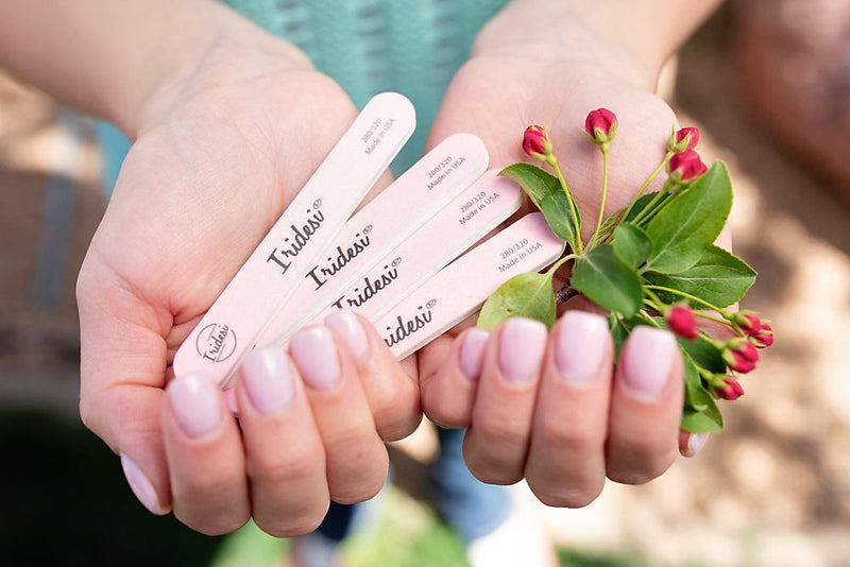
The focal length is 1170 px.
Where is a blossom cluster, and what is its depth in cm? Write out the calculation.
Location: (668, 302)
Edges: (588, 115), (743, 393)
Size in the image = √((743 - 588)² + (393 - 115)²) = 318 px
Actual size ≈ 7.0 cm
Distance = focal length · actual size / size in the image = 1170 · 7.0 / 318 = 25.8 cm
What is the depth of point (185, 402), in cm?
24.0
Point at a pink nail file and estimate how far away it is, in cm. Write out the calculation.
Location: (298, 237)
Edges: (181, 375), (406, 99)
Size in the image = √((406 - 181)² + (375 - 99)²) = 356 px
Actual size ≈ 8.8 cm
Distance = focal length · actual size / size in the image = 1170 · 8.8 / 356 = 28.9 cm
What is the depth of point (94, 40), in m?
0.308
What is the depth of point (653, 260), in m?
0.260
